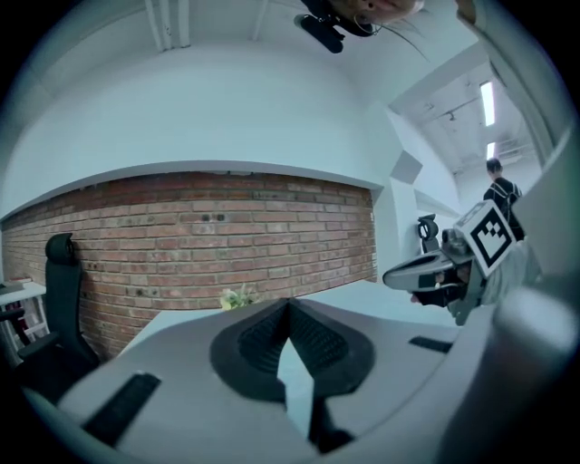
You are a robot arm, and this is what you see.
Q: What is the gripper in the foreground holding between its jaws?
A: The gripper isn't holding anything.
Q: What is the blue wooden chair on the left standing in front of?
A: The chair on the left is black rather than blue and doesn't look wooden, and it stands in front of a brick wall.
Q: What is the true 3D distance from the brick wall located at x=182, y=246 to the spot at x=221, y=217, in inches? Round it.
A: 9 in.
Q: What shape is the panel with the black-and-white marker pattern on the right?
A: Square
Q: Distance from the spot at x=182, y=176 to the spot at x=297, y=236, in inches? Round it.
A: 27 in.
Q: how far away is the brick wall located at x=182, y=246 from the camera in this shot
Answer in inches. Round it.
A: 21 in.
